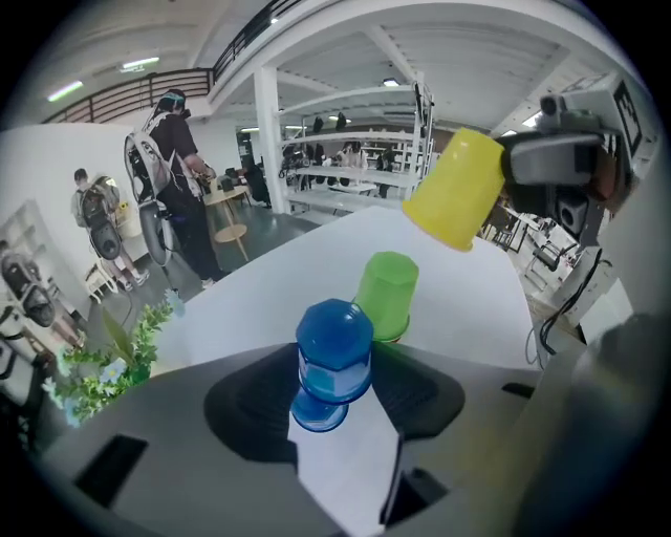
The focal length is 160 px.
### Relative to the camera, is the spot at pixel (226, 299) nearer than the green cup @ (387, 295)?
[1] No
[2] Yes
[1] No

### Tell me the distance from the viewpoint to the spot at pixel (446, 260).
[1] 13.0cm
[2] 22.5cm
[3] 38.8cm
[3] 38.8cm

### What depth does the camera see the blue cup @ (333, 352) at?
[1] 8.0cm
[2] 4.9cm
[1] 8.0cm

### I'd like to know the distance between the spot at pixel (446, 260) and the green cup @ (387, 295).
[1] 37.7cm
[2] 18.1cm
[3] 163.9cm
[4] 78.6cm
[1] 37.7cm

### Guess how far the spot at pixel (394, 232) is from the lens.
[1] 52.1cm
[2] 211.1cm
[3] 425.0cm
[4] 104.9cm
[1] 52.1cm

### Estimate the distance from the camera to the spot at pixel (229, 133).
[1] 369.0cm
[2] 263.1cm
[3] 133.7cm
[4] 187.5cm
[1] 369.0cm

### Please compute the straight-line distance between the blue cup @ (333, 352) and the spot at pixel (226, 299).
[1] 10.9cm
[2] 18.5cm
[3] 31.6cm
[4] 6.4cm
[3] 31.6cm

### camera distance: the spot at pixel (251, 188) less than the spot at pixel (382, 213)?
[1] No
[2] Yes
[1] No

